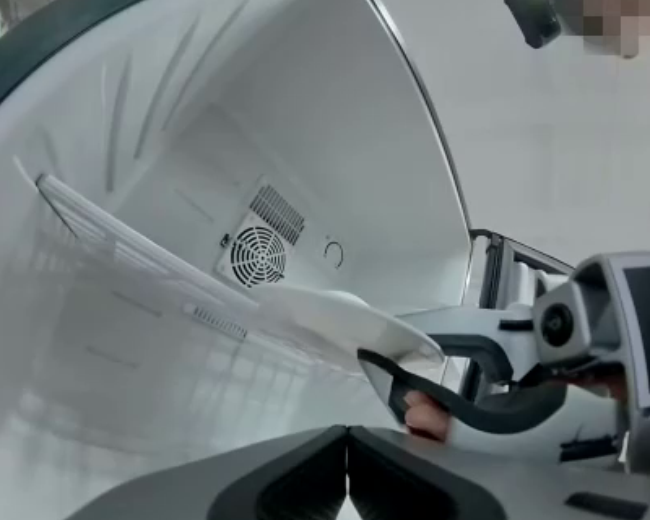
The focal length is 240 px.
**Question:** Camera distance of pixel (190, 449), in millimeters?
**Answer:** Looks like 219 mm.

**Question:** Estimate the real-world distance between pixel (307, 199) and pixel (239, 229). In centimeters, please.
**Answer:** Best guess: 12.6 cm.

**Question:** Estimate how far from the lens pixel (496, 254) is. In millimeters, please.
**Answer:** 312 mm from the camera.

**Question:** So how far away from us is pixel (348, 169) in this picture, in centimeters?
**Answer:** Around 31.8 cm.

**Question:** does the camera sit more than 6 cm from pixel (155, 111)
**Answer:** Yes.

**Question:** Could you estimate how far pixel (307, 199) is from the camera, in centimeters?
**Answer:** Close to 38.4 cm.

